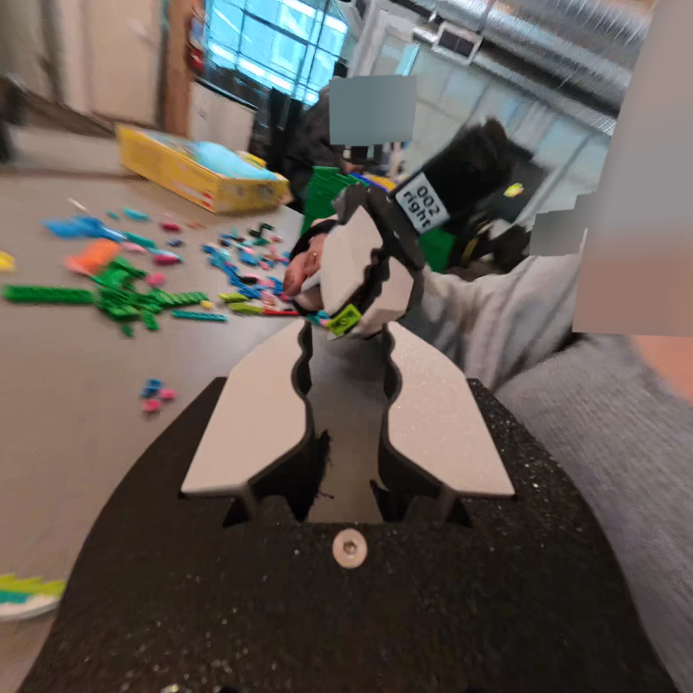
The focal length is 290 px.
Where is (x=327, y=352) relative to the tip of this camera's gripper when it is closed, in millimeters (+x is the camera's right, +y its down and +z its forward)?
(-22, 16, 178)

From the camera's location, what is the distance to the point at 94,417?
17.2cm

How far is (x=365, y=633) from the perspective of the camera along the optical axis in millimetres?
41

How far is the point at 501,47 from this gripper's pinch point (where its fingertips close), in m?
6.252

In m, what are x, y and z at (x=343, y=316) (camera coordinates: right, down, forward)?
(-0.002, -0.015, 0.143)

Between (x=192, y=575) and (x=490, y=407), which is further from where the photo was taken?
(x=490, y=407)

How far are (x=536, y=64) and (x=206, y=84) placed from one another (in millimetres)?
4493

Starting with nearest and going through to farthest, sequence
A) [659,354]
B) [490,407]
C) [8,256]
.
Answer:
1. [490,407]
2. [659,354]
3. [8,256]

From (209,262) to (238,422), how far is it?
348 mm

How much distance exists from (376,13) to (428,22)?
829 mm

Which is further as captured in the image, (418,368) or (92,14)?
(92,14)

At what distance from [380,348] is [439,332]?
0.251 feet

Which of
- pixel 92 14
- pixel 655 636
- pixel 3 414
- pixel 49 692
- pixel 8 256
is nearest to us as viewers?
pixel 49 692

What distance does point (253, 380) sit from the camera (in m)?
0.092

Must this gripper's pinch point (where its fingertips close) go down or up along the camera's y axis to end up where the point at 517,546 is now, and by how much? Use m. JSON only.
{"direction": "down", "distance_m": 0.046}

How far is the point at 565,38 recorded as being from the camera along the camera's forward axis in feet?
10.979

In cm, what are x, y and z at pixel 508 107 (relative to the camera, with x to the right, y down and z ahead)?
(274.7, -405.1, 493.3)

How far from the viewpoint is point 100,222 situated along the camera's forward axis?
32.8 centimetres

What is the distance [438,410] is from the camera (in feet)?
0.268

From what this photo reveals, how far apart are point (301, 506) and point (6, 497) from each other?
0.453ft

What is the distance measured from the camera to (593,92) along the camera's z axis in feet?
12.852

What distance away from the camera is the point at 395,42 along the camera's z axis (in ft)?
15.333

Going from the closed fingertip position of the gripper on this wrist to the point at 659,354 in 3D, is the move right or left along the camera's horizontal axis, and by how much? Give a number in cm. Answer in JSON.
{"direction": "right", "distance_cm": 19.9}

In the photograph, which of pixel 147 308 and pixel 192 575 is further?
pixel 147 308

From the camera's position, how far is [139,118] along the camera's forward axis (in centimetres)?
385.7

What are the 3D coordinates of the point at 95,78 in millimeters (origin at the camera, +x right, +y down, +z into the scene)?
(-2785, -2977, 3225)

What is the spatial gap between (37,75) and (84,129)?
95.1 cm
